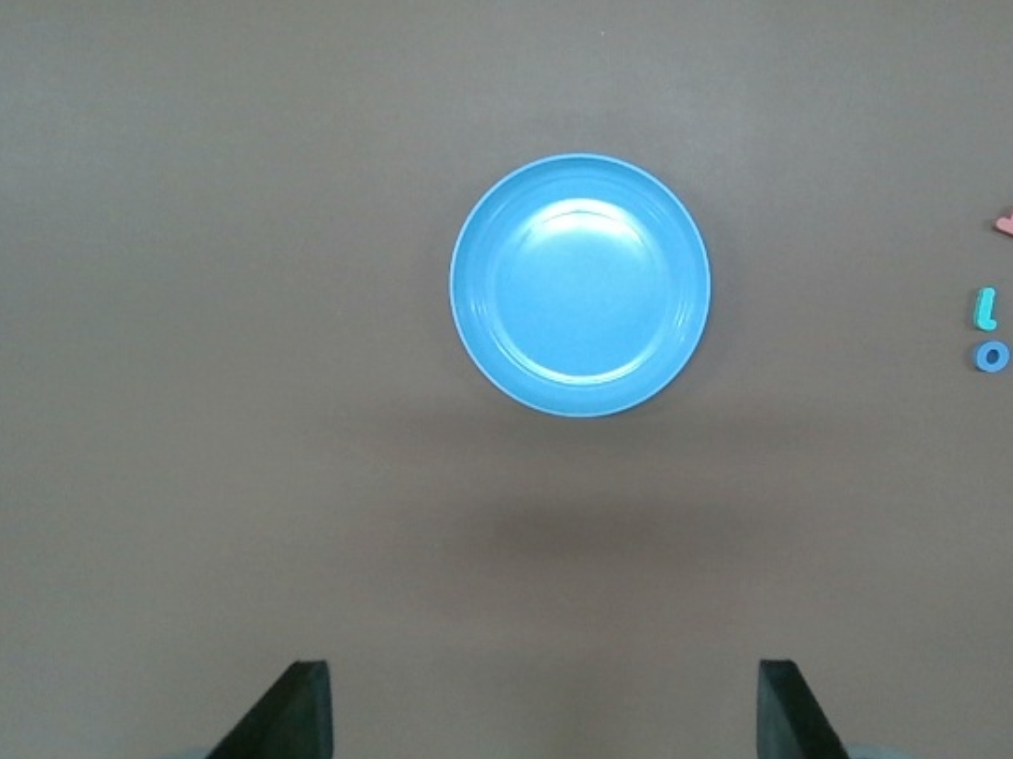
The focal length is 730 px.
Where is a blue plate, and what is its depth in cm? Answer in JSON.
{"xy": [580, 277], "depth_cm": 56.3}
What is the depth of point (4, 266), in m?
0.588
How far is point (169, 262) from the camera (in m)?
0.581
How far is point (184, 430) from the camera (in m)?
0.607
